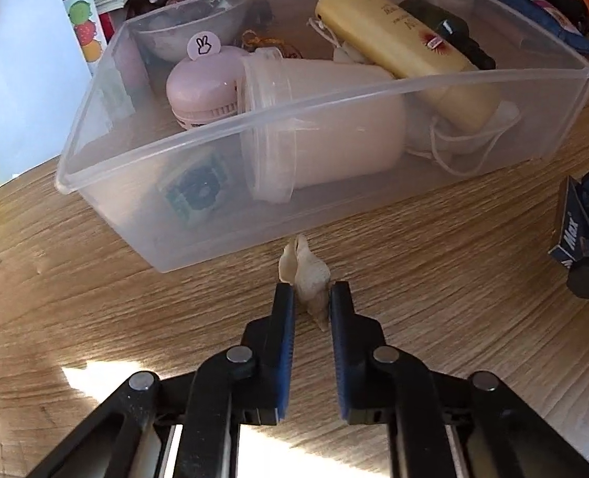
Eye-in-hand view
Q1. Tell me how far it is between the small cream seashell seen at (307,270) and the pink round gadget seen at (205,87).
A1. 12.0 cm.

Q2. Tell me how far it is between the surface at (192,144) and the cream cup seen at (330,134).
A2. 4.4 cm.

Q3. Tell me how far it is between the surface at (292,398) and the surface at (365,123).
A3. 10.4 cm.

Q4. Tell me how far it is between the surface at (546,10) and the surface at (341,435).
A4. 41.3 cm.

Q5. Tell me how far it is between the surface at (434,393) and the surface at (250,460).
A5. 8.0 cm.

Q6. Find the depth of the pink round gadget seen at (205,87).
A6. 16.5 cm.

